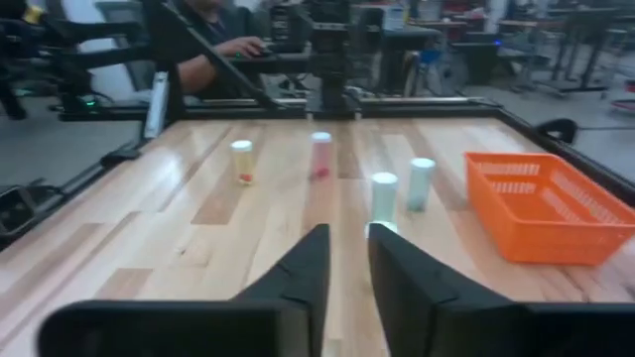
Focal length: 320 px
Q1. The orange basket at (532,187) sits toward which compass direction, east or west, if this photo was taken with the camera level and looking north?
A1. east

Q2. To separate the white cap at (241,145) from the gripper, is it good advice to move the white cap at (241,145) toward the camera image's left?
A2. yes

